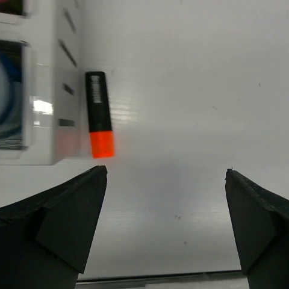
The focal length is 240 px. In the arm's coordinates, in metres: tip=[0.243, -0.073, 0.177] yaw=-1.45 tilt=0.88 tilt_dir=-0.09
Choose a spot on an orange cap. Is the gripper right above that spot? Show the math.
Orange cap: pixel (102, 144)
Where the gripper would land: (139, 155)
Gap right in the picture ≈ -0.046 m
Gap up in the picture ≈ 0.015 m
Picture right, in the arm's axes = (cos(yaw), sin(yaw)) = (cos(-1.45), sin(-1.45)) = (0.121, -0.993)
Picture up, in the arm's axes = (-sin(yaw), cos(yaw)) = (0.993, 0.121)
Move = gap right × picture right + gap up × picture up = -0.046 × (0.121, -0.993) + 0.015 × (0.993, 0.121) = (0.009, 0.047) m
Target = tip + move = (0.243, -0.073) + (0.009, 0.047) = (0.252, -0.026) m
Length of the move = √(0.009² + 0.047²) = 0.048 m
Lined up (within 0.02 m)? 0.048 ≥ 0.02, so no
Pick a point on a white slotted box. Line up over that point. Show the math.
White slotted box: pixel (48, 90)
Where the gripper would land: (139, 155)
Gap right in the picture ≈ -0.077 m
Gap up in the picture ≈ 0.056 m
Picture right, in the arm's axes = (cos(yaw), sin(yaw)) = (cos(-1.45), sin(-1.45)) = (0.121, -0.993)
Picture up, in the arm's axes = (-sin(yaw), cos(yaw)) = (0.993, 0.121)
Move = gap right × picture right + gap up × picture up = -0.077 × (0.121, -0.993) + 0.056 × (0.993, 0.121) = (0.046, 0.083) m
Target = tip + move = (0.243, -0.073) + (0.046, 0.083) = (0.289, 0.010) m
Length of the move = √(0.046² + 0.083²) = 0.095 m
Already lined up (within 0.02 m)? 0.095 ≥ 0.02, so no
